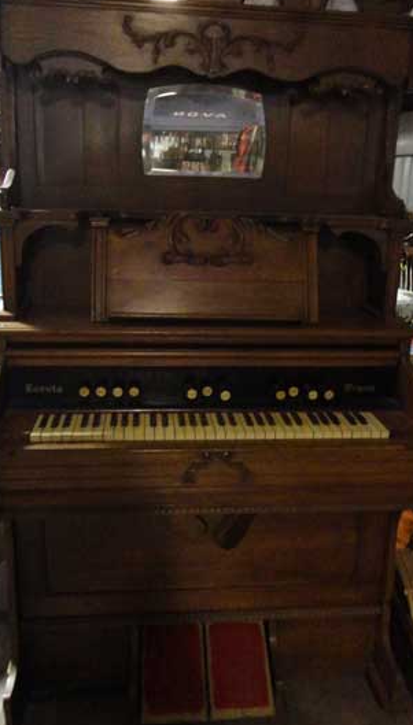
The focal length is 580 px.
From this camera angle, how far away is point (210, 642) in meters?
1.87

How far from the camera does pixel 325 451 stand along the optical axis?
149cm

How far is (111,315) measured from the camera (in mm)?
1572

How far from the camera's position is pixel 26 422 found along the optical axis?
1.50 metres

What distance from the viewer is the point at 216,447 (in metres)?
1.45

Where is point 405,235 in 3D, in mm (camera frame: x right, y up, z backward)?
(560, 359, -1635)

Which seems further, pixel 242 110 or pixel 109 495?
pixel 242 110

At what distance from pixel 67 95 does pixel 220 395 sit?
3.17 ft

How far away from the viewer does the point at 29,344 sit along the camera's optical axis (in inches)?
60.3

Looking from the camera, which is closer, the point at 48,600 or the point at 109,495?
the point at 109,495

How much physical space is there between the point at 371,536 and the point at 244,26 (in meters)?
1.53

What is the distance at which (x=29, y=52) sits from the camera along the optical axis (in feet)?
4.93

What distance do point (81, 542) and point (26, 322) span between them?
0.68 m

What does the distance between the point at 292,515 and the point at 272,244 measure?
0.83 m

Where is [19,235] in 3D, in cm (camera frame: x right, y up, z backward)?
(-49, 34, -155)

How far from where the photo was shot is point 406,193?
7.20m

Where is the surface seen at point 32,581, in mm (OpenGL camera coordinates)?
(-528, -666, -1773)

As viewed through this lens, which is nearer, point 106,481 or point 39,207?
point 106,481

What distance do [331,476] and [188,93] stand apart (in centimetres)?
116

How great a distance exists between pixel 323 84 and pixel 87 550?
152 centimetres

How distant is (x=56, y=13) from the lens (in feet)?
4.88
